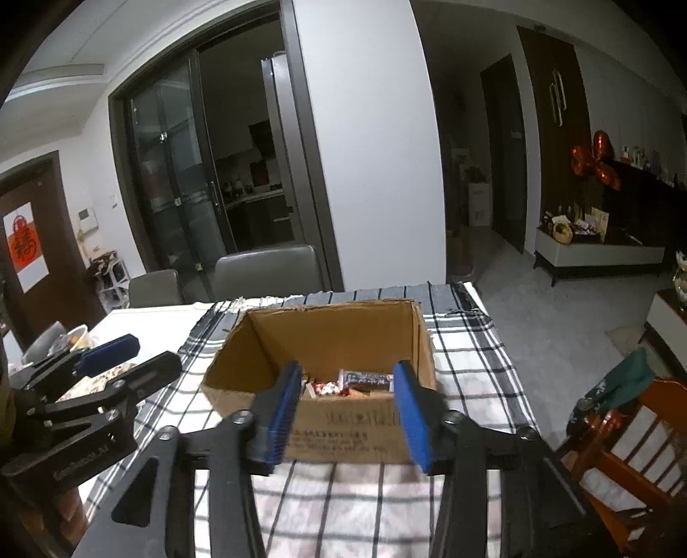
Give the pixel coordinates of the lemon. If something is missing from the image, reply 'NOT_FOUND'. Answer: NOT_FOUND
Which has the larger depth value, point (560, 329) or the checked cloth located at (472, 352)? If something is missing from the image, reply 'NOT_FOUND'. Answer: Point (560, 329)
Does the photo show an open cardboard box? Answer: Yes
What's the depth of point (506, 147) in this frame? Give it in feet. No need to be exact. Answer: 7 ft
